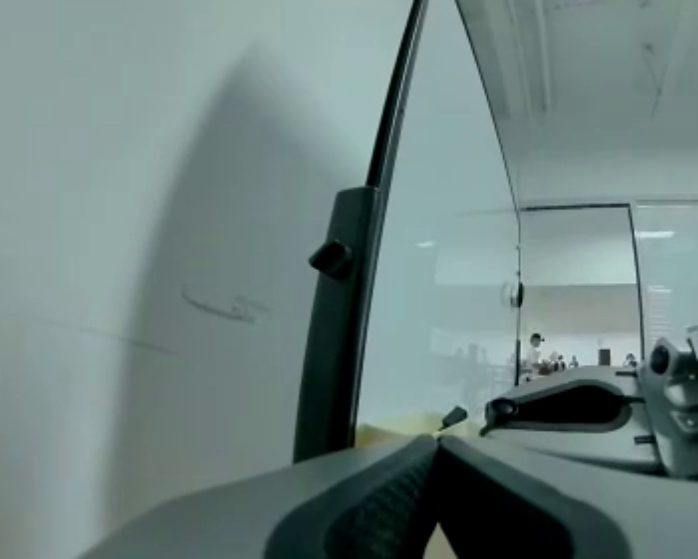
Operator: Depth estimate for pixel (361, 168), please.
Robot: Maybe 73.1 centimeters.
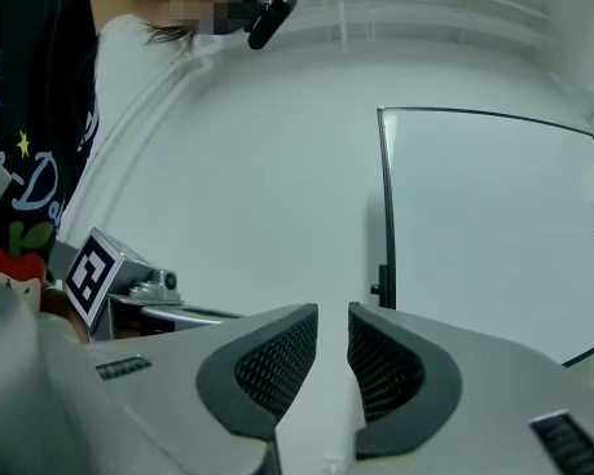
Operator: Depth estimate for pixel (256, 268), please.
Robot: Maybe 85.9 centimeters.
